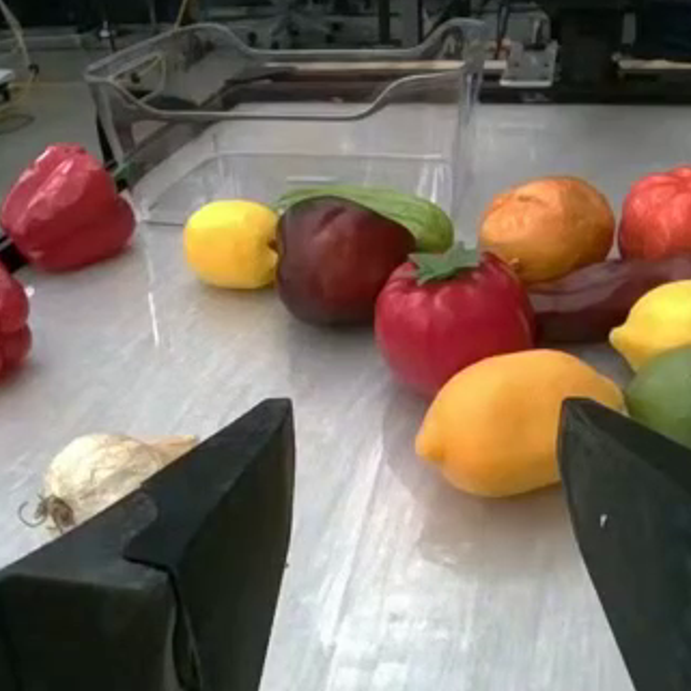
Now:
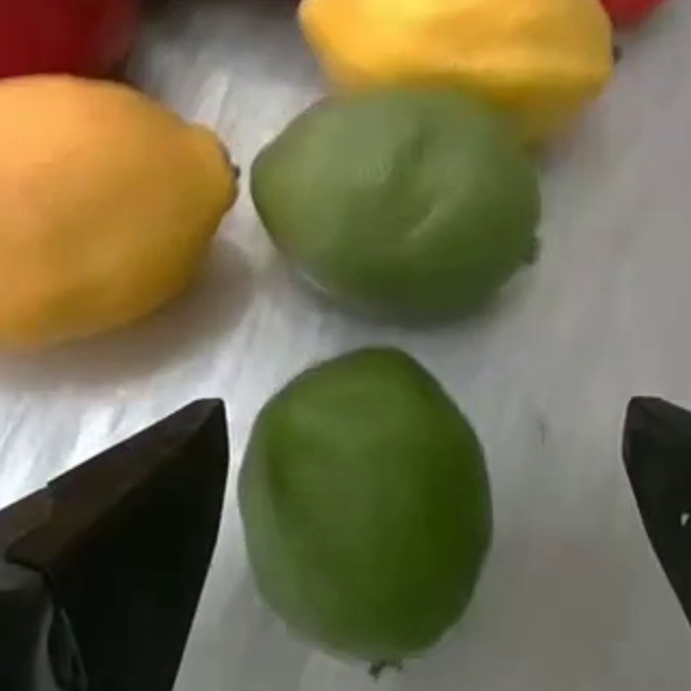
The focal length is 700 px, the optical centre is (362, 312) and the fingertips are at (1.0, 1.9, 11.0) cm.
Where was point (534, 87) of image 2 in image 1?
out of view
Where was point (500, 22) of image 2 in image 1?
out of view
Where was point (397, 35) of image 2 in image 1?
[678, 327]
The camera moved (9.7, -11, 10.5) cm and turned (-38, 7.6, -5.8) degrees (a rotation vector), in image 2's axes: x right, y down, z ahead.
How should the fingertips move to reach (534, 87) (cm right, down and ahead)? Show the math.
Match in image 1: out of view, so can't triangulate
Estimated depth: about 15.0 cm
Right of the camera = (x - centre x) * depth / focal length = (534 - 362) * 15.0 / 700 = 3.7 cm
Down from the camera = (y - centre y) * depth / focal length = (87 - 312) * 15.0 / 700 = -4.8 cm
Offset = (right, down, depth) - fingertips = (3.7, -4.8, 15.0) - (1.0, 1.9, 11.0) = (2.7, -6.7, 4.0) cm
Would closing now pinch that exact spot? no
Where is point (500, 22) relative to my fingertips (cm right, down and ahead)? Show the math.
Match in image 1: out of view, so can't triangulate
Estimated depth: about 14.7 cm
Right of the camera = (x - centre x) * depth / focal length = (500 - 362) * 14.7 / 700 = 2.9 cm
Down from the camera = (y - centre y) * depth / focal length = (22 - 312) * 14.7 / 700 = -6.1 cm
Offset = (right, down, depth) - fingertips = (2.9, -6.1, 14.7) - (1.0, 1.9, 11.0) = (1.9, -8.0, 3.7) cm
Would closing now pinch that exact spot? no
